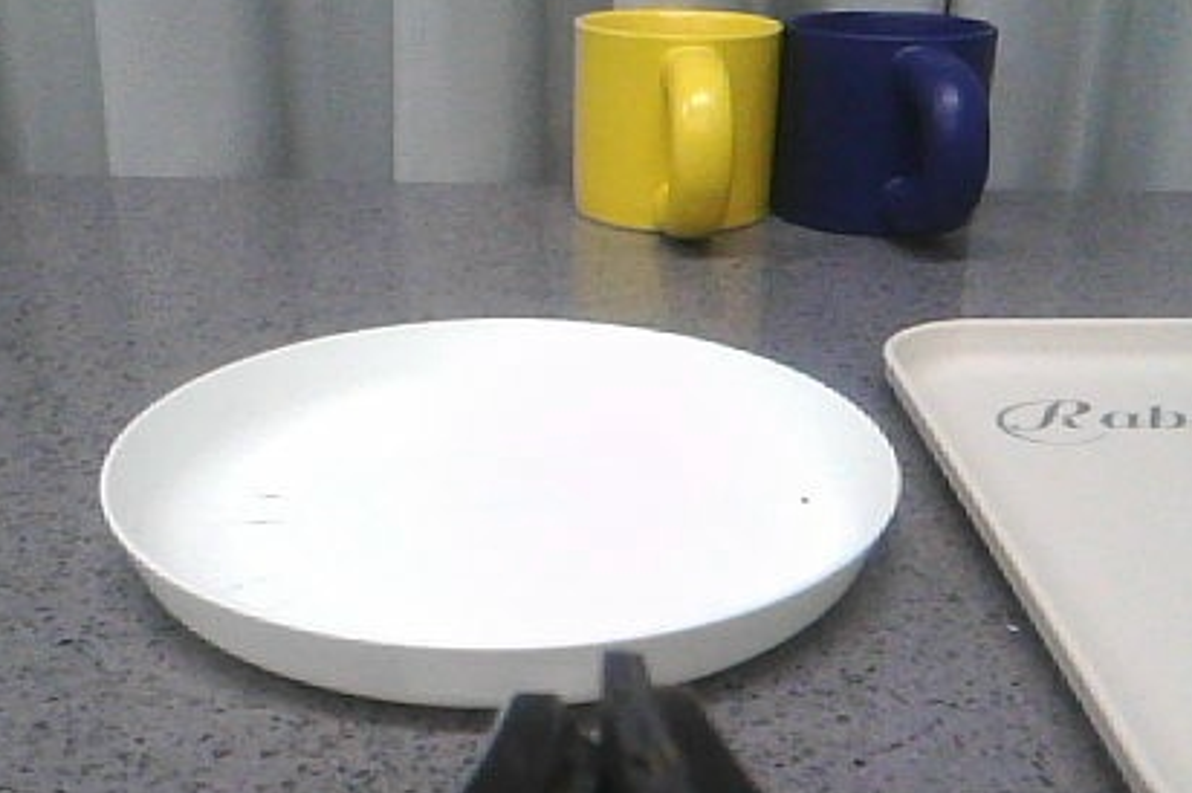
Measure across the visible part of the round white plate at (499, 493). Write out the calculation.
Actual size ≈ 17.1 cm
Opposite edges: (102, 513), (895, 513)
Size in pixels = 895 − 102 = 793 px
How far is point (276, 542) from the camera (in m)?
0.330
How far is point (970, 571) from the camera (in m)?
0.324
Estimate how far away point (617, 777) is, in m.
0.109
